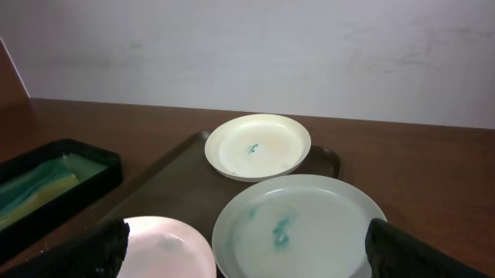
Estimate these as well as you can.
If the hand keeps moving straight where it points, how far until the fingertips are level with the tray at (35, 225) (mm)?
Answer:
162 mm
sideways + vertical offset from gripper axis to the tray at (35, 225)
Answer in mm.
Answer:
left by 262 mm and down by 156 mm
